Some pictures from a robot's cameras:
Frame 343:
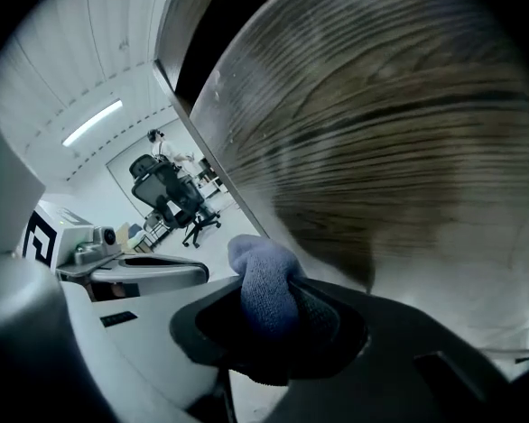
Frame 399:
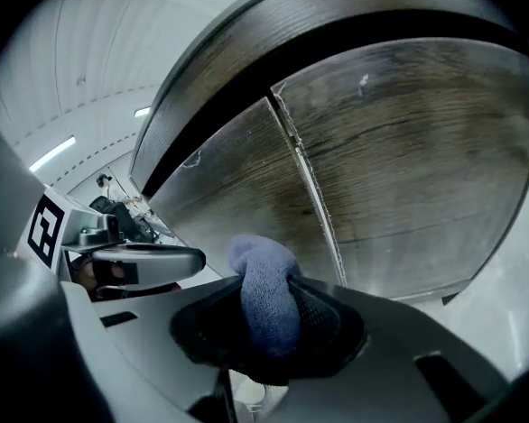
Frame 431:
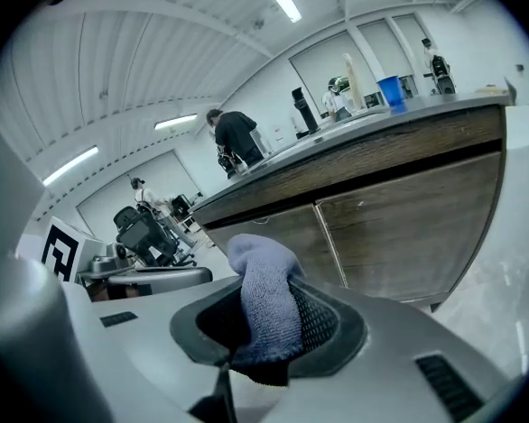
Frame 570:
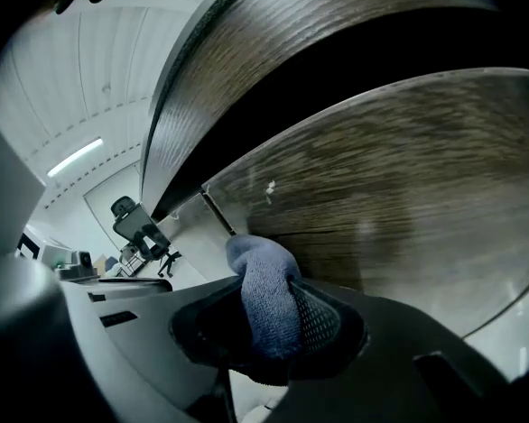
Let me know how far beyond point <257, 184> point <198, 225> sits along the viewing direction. Close to 9.0cm.
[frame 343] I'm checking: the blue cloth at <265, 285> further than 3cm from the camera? Yes.
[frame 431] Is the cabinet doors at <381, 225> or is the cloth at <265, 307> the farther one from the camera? That would be the cabinet doors.
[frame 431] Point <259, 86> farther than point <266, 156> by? Approximately 219.2cm.
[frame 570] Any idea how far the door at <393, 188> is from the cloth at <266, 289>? About 8.7cm.
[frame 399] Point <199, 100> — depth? The depth is 11.0cm.
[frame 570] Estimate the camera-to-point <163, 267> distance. Close to 166.2cm.
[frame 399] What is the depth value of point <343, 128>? 9.4cm.
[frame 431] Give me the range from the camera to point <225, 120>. Close to 148.3cm.
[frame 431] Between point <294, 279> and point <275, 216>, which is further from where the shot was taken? Point <275, 216> is deeper.
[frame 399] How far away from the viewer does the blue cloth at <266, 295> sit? The camera is 7.4cm from the blue cloth at <266, 295>.
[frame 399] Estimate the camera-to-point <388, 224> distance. It's roughly 12.9cm from the lens.
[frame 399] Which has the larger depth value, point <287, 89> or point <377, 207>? That's point <377, 207>.
